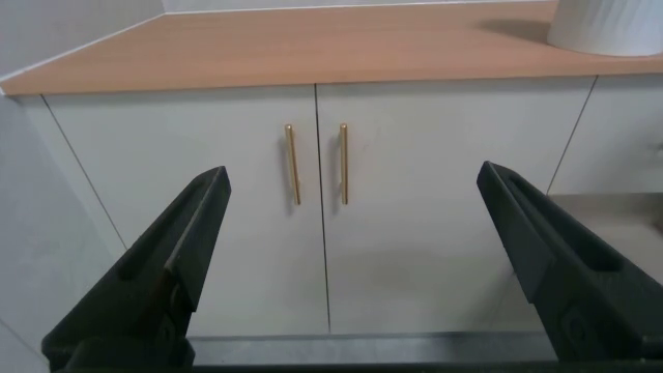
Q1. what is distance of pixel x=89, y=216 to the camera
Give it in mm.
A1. Estimated at 612mm.

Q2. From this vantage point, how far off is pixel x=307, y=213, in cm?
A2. It's 61.1cm away.

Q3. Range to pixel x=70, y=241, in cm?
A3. The depth is 57.6cm.

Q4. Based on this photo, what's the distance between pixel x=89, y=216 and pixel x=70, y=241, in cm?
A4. About 5.6cm apart.

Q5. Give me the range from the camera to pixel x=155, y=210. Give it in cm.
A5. The depth is 60.2cm.

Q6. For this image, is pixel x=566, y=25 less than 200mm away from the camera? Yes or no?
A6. No

